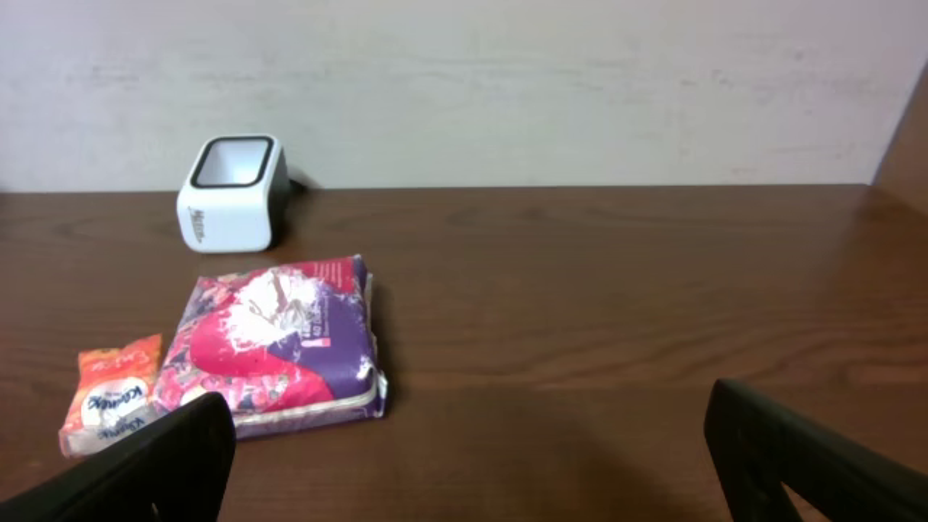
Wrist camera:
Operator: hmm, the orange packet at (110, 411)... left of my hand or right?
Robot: Left.
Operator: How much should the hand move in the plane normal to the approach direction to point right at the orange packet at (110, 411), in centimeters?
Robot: Shift 19.6 cm left and 11.5 cm down.
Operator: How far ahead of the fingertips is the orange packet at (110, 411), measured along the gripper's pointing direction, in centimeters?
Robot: About 12.9 cm along the axis.
